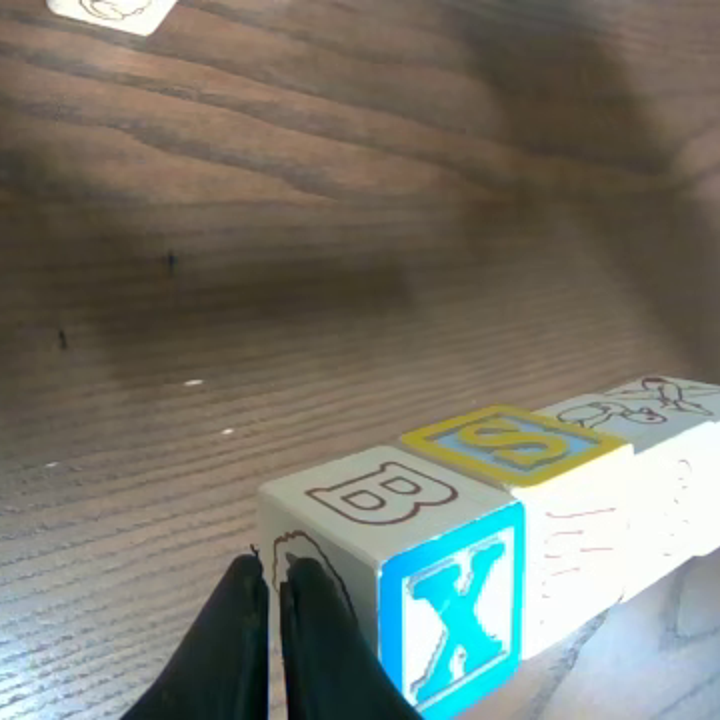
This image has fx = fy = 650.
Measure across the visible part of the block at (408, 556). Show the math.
True size ≈ 4.3 cm
Edge pixels: (307, 470), (519, 651)
Size in pixels = sqrt((519 - 307)^2 + (651 - 470)^2) = 279 px
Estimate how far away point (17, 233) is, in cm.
16.2
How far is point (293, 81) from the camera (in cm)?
21.3
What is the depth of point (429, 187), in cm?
24.4
